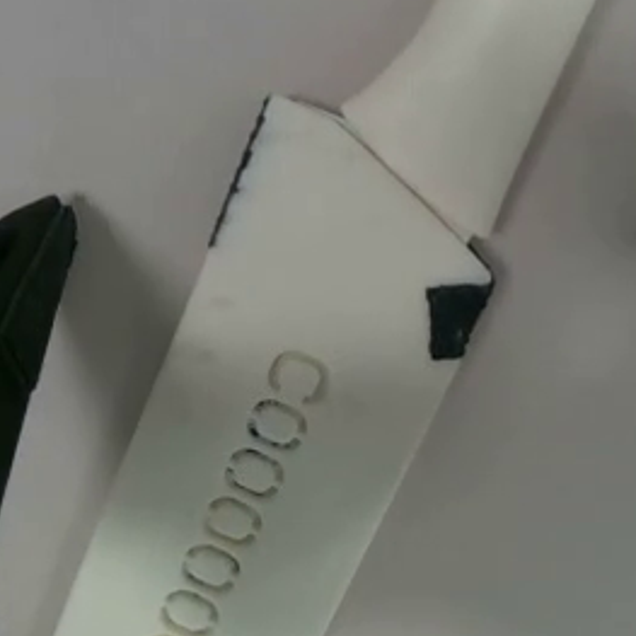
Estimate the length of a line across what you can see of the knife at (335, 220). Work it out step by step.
Physical span: about 4.0 cm
Edges: (234, 178), (490, 286)
Span in pixels = sqrt((490 - 234)^2 + (286 - 178)^2) = 278 px
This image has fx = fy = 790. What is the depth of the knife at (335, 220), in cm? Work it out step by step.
Distance = focal length * physical span / span in pixels = 790 * 4.0 / 278 = 11.4 cm
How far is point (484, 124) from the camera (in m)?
0.107
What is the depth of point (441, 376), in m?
0.117
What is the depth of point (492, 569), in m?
0.138
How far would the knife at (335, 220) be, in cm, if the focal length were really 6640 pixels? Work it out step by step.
Distance = focal length * physical span / span in pixels = 6640 * 4.0 / 278 = 95.5 cm
